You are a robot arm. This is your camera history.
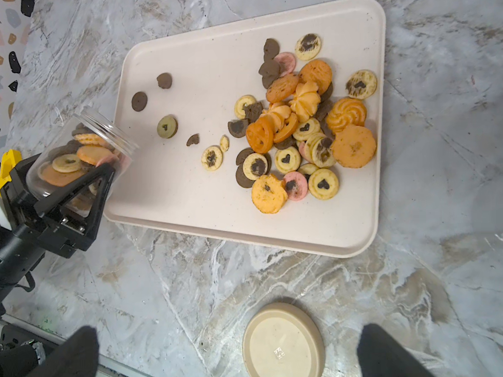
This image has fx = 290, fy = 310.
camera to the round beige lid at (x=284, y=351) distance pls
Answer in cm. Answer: It's 29.3 centimetres away.
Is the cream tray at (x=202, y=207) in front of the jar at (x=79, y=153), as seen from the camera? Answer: no
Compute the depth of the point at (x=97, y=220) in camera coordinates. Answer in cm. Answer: Close to 30.0 centimetres.
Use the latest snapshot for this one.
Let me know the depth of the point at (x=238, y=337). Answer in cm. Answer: Roughly 33.1 centimetres from the viewpoint.
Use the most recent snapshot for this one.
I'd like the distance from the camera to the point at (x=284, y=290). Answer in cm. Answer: Looks like 32.1 centimetres.
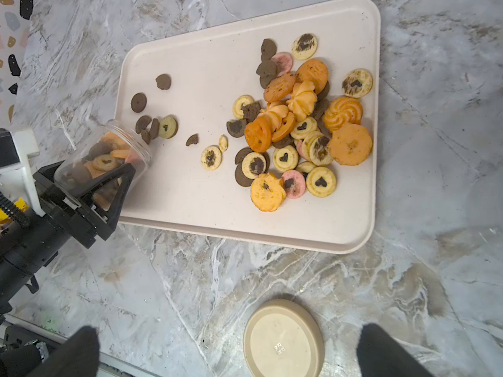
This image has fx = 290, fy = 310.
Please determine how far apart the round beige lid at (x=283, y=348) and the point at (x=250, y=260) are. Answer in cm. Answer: roughly 9.0 centimetres
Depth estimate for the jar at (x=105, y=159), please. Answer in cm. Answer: Approximately 34.8 centimetres.
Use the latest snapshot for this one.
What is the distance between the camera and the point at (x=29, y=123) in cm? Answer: I'd estimate 55.3 centimetres.
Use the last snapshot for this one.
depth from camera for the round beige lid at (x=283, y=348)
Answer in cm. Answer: Maybe 29.8 centimetres.
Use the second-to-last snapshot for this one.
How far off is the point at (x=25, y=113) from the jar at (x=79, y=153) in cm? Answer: About 40.5 centimetres.
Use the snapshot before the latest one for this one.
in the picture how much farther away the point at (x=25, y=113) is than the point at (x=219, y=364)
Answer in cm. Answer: Estimated 22.1 centimetres.
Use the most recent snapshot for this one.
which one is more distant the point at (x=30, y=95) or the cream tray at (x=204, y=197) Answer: The point at (x=30, y=95), it's more distant.
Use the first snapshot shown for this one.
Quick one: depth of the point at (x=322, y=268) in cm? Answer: 30.9 centimetres.
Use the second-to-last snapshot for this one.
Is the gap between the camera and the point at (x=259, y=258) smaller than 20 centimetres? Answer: no
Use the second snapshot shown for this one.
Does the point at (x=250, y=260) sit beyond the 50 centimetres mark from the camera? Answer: no
